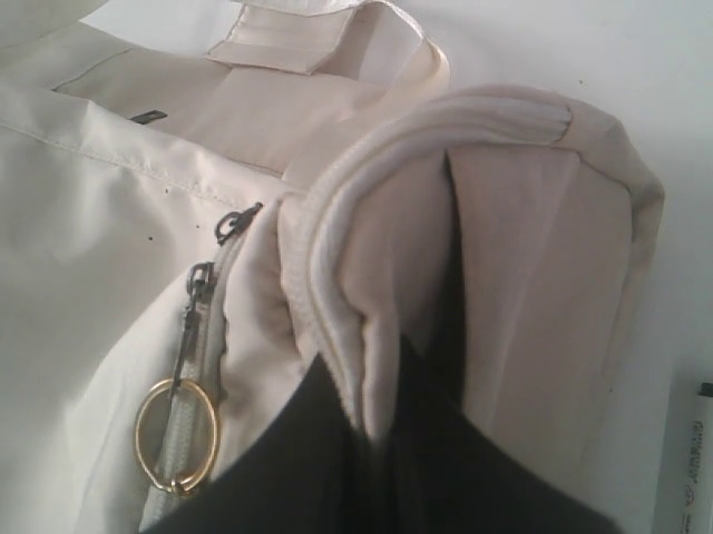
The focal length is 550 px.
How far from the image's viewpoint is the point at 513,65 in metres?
0.312

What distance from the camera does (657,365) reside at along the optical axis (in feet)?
0.782

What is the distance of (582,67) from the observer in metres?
0.299

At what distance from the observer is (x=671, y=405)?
23.2 cm

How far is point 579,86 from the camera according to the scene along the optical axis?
29.6 centimetres

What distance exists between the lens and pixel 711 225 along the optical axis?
254 mm

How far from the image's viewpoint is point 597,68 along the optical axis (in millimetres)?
297

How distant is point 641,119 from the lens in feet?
0.923

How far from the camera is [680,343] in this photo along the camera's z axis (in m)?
0.239
